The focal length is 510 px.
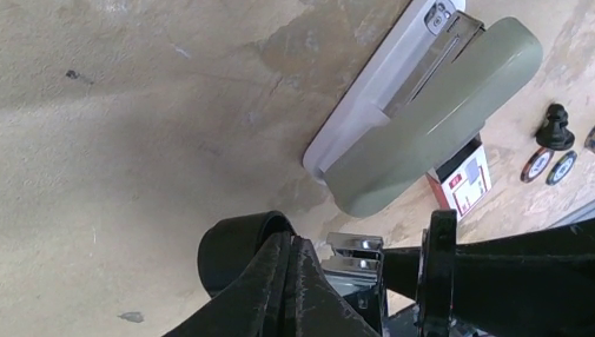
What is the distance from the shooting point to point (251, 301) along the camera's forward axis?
95mm

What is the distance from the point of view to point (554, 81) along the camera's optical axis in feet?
1.149

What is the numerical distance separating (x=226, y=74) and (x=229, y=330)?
11.8cm

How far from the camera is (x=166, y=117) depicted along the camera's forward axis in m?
0.178

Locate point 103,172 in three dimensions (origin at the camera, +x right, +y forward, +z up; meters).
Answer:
(-0.066, 0.176, -0.001)

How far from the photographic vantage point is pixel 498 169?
387 mm

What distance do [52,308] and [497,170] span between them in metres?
0.317

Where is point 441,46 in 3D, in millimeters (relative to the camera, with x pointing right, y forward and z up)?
(60, 206, 50)

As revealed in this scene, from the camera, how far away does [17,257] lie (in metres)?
0.176

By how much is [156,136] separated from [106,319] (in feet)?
0.307

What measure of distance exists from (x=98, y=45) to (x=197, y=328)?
9.9 centimetres

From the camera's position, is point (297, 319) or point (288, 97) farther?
point (288, 97)

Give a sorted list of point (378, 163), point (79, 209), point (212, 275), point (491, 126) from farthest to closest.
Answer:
point (491, 126) > point (378, 163) > point (79, 209) > point (212, 275)

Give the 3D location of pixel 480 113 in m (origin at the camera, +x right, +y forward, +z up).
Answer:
(0.073, 0.200, 0.022)

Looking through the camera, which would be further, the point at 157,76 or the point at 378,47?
the point at 378,47

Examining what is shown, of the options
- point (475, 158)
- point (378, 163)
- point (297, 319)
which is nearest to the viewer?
point (297, 319)

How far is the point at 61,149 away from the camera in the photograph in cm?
16.1

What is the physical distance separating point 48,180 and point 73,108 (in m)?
0.027

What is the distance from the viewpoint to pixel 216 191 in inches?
8.44

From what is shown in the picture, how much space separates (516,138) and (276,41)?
9.93 inches

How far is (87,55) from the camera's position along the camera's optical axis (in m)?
0.148

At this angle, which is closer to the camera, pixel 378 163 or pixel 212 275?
pixel 212 275

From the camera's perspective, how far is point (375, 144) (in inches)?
8.18
